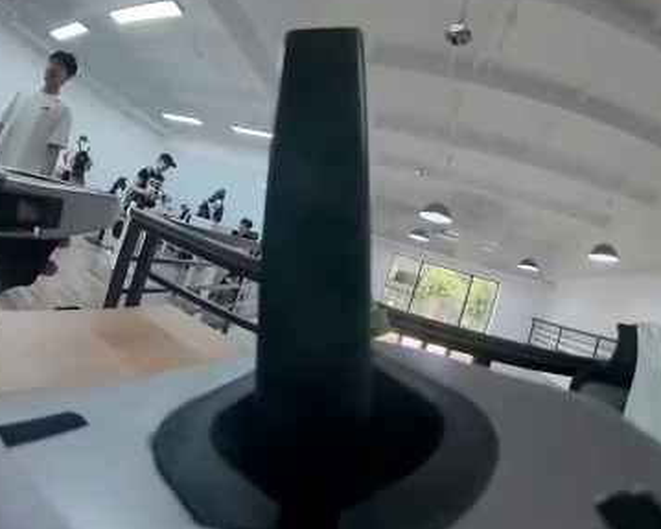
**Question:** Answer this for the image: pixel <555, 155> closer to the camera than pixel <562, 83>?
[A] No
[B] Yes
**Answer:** [A] No

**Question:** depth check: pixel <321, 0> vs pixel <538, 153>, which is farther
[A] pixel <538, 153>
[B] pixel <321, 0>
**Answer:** [A] pixel <538, 153>

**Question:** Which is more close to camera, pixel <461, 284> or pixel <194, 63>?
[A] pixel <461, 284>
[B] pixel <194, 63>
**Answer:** [B] pixel <194, 63>

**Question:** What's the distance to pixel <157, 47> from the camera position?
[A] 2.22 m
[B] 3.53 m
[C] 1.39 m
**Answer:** [B] 3.53 m

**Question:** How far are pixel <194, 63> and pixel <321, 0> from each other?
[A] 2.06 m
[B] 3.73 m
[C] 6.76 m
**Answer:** [B] 3.73 m

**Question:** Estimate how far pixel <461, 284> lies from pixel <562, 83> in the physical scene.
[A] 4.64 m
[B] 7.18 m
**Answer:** [A] 4.64 m

